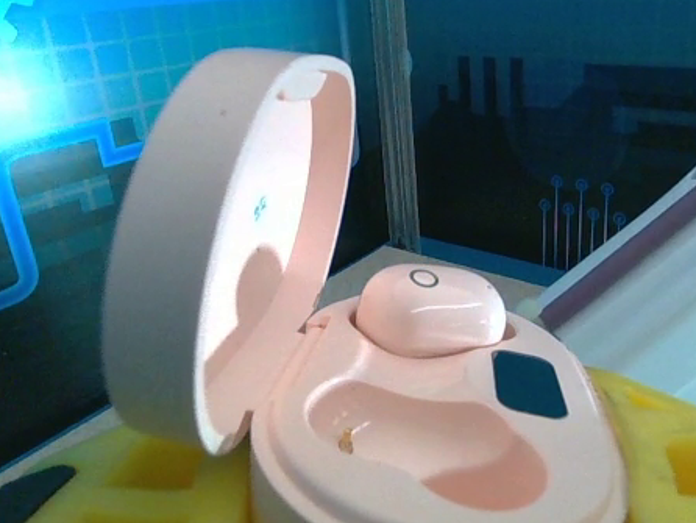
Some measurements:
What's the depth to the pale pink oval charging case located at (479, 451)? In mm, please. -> 63 mm.
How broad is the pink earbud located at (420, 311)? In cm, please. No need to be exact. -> 2 cm.
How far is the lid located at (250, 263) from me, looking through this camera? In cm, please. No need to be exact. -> 8 cm.
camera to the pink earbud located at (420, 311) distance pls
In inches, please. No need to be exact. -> 3 in.
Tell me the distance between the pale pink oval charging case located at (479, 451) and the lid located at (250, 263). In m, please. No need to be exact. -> 0.04 m.
